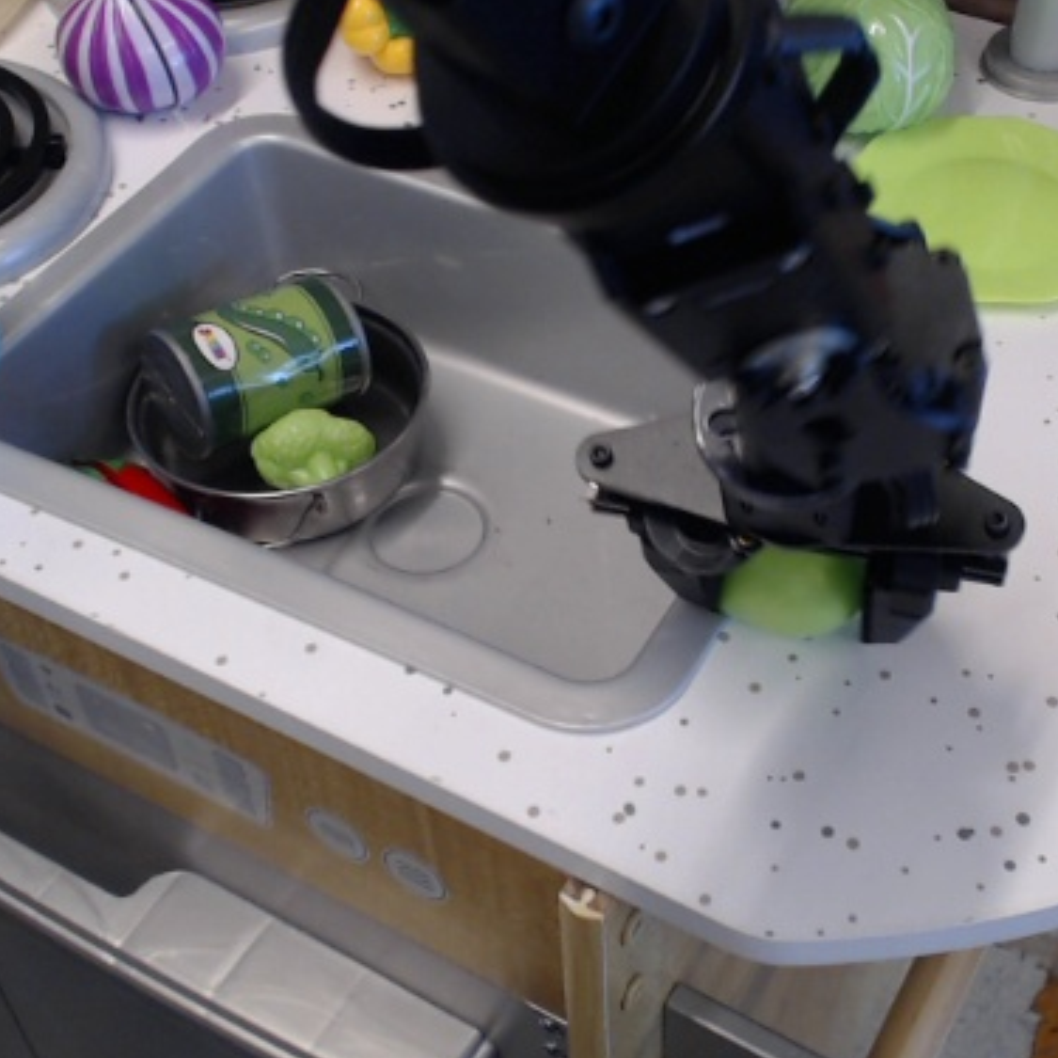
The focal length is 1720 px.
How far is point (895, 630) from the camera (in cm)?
42.4
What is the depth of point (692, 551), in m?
0.40
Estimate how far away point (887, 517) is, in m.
0.38
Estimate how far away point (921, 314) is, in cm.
31.5
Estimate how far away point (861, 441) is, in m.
0.31
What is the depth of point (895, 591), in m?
0.39
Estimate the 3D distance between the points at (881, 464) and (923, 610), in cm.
8.8
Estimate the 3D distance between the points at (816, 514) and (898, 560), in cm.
3.7
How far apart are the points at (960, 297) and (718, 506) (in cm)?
9.4
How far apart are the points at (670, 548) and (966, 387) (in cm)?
10.6
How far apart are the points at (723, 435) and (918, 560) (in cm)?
7.2
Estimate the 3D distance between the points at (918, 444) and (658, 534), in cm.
9.8
